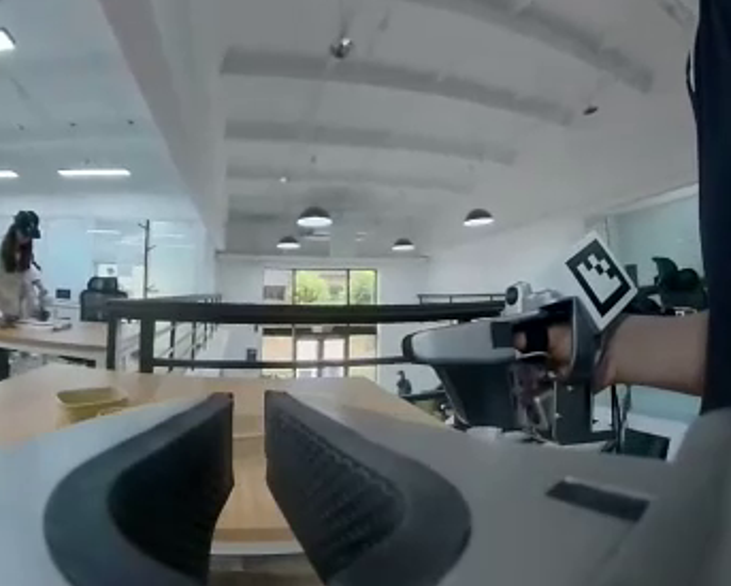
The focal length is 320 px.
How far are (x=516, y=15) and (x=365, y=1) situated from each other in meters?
1.60

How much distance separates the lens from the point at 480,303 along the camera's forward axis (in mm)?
1590

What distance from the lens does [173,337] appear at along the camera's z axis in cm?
220.3

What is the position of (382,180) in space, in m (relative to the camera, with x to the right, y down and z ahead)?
(0.418, -2.249, 6.426)

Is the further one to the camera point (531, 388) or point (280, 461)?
point (531, 388)

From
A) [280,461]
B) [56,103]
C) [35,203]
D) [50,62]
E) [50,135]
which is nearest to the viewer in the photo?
[280,461]

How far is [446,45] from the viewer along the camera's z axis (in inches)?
126.47

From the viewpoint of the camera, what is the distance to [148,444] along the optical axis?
6.6 centimetres

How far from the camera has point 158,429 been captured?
0.244ft

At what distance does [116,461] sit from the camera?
0.180 feet

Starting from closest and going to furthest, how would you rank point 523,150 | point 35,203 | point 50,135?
point 50,135 → point 35,203 → point 523,150

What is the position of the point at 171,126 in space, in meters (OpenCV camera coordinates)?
(-1.243, -1.109, 1.681)

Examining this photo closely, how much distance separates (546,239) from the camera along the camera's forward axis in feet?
19.31

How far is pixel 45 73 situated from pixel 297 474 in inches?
191.05

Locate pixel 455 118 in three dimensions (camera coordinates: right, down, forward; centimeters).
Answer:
(153.1, -262.1, 474.5)

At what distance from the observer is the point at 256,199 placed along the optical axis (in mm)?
6334

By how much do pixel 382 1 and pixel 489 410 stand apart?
141.07 inches

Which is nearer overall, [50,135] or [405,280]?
[50,135]

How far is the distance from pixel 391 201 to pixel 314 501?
24.155ft

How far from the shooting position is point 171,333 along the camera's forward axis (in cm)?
217.6

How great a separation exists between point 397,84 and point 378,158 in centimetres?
186.3

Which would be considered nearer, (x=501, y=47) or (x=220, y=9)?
(x=220, y=9)

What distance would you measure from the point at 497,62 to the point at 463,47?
0.60 metres
